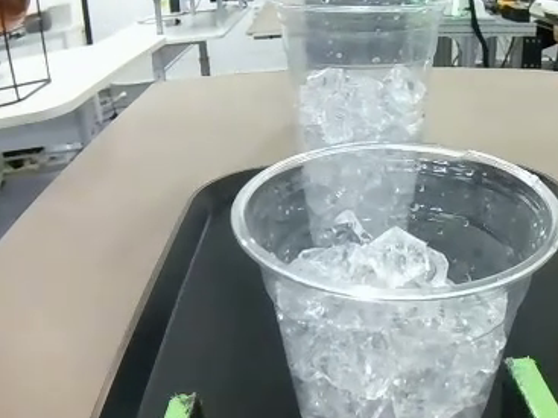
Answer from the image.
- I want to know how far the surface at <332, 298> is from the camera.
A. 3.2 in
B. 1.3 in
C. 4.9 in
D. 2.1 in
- C
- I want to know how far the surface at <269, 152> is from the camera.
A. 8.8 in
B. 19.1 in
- B
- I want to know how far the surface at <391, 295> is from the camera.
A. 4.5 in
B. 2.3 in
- A
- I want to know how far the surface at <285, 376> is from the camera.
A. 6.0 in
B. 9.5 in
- B
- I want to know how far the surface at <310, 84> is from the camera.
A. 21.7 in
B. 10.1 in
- B
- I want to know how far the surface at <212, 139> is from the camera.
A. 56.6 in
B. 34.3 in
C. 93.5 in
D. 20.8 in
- D
